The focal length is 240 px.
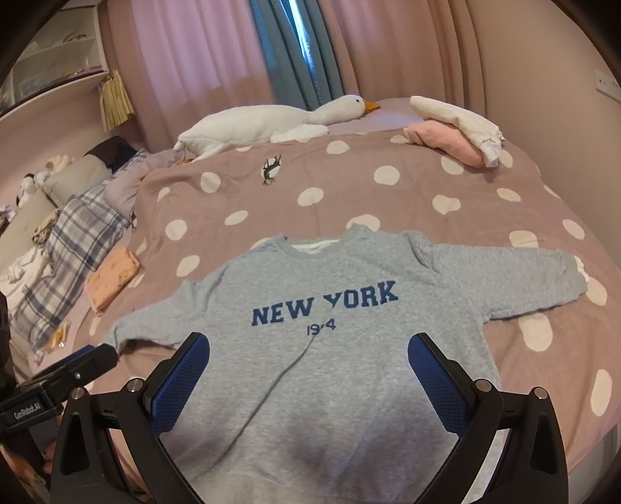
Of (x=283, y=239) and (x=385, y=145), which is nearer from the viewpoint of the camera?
(x=283, y=239)

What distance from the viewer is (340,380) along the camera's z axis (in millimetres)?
249

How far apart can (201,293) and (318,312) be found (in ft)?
0.738

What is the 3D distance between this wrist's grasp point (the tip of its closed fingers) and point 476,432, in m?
0.098

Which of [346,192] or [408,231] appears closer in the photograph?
[408,231]

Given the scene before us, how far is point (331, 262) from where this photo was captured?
0.392m

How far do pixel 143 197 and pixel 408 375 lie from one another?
0.890 m

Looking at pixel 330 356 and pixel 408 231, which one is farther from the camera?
pixel 408 231

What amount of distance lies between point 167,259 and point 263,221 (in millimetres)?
276

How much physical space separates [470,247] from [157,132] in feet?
6.061

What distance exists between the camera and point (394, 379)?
0.230 meters

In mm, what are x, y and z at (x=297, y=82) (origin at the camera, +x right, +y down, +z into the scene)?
(-71, -1010, 1030)

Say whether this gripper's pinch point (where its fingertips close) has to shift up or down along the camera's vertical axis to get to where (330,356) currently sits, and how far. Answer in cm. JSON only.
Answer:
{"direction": "down", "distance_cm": 7.0}

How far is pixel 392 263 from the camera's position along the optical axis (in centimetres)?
34.6

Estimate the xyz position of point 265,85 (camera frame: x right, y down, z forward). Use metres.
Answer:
(-0.254, -1.037, 1.069)

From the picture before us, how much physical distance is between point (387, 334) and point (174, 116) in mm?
1732

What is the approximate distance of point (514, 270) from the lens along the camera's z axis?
0.914 feet

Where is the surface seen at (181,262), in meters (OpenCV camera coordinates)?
(-0.310, -0.011, 0.522)

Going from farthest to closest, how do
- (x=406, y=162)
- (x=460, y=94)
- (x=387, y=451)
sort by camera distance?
1. (x=460, y=94)
2. (x=406, y=162)
3. (x=387, y=451)

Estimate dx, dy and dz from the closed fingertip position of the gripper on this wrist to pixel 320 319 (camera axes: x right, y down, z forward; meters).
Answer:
(0.013, 0.034, 0.188)

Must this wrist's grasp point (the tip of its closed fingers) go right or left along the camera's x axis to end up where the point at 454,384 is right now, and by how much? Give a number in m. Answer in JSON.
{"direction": "right", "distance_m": 0.050}

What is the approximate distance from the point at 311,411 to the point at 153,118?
1848 mm

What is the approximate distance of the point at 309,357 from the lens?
27.7cm

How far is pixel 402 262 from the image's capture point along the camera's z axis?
345mm

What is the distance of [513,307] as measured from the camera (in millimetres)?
237

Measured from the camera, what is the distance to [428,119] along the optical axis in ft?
1.686

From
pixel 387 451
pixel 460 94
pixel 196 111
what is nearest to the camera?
pixel 387 451
